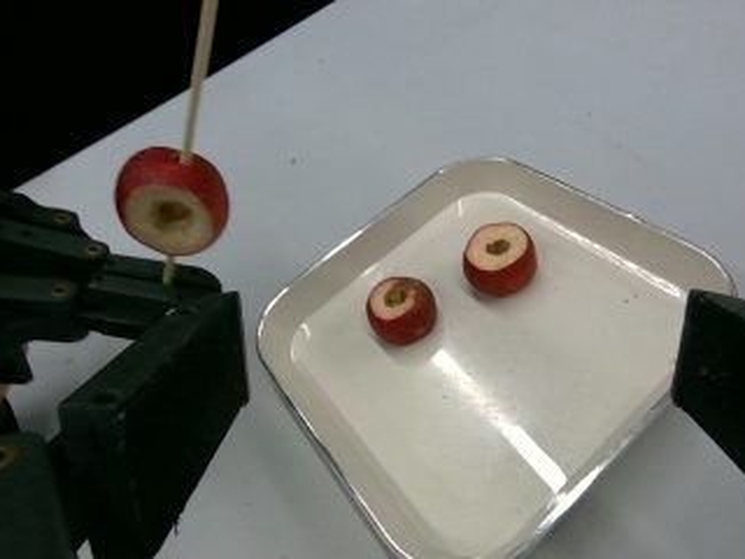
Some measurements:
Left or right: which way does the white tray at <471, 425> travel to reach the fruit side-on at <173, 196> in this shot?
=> Left
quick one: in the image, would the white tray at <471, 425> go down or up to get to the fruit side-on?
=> Up
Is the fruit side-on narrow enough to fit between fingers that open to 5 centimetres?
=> Yes
